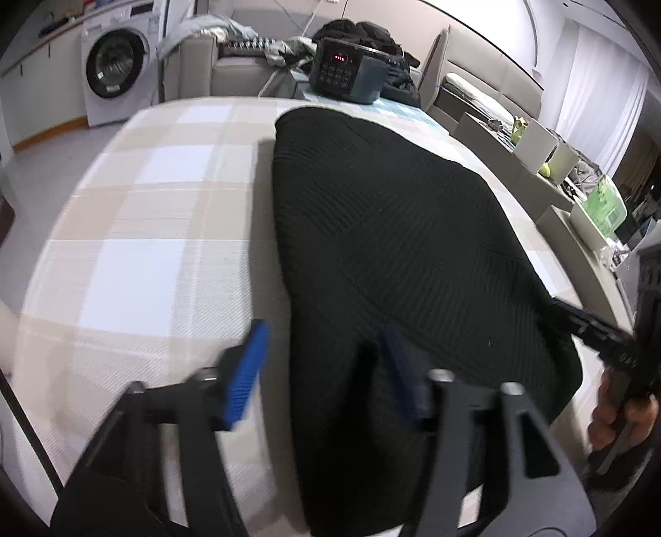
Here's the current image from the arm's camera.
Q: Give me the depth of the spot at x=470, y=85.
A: About 171.5 cm.
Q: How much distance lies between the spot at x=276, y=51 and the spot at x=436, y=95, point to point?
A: About 170.9 cm.
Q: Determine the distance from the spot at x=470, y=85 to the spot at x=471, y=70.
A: About 43.0 cm.
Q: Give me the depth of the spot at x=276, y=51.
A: About 102.7 cm.
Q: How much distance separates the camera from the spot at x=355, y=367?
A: About 10.2 cm.
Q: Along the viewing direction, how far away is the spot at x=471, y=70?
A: About 182.3 cm.
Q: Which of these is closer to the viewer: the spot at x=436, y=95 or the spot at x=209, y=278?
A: The spot at x=209, y=278.
